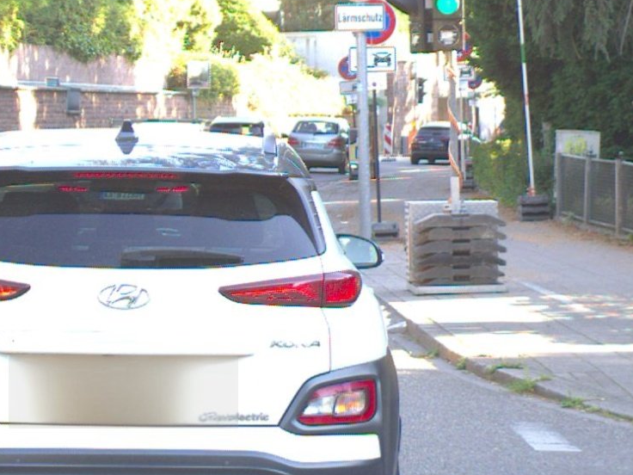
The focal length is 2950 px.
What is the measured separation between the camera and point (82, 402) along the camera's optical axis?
8.72m

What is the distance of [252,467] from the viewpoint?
28.6ft

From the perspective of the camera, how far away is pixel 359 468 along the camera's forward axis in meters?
8.78

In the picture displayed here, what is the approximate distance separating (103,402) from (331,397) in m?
0.68

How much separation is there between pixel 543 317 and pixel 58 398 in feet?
47.0

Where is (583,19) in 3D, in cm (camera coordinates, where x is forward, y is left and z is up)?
(4071, -369, 299)

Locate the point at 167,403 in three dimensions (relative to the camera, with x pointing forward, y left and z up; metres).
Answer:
(8.77, 0.44, -0.49)

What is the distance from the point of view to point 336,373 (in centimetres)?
880

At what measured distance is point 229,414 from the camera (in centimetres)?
860

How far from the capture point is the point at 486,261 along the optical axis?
1009 inches

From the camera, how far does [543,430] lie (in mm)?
15879

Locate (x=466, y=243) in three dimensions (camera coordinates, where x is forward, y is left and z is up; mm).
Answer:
(25636, -1305, -45)

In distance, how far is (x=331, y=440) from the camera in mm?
8766

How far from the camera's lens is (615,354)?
63.8 feet

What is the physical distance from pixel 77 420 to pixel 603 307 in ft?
49.2
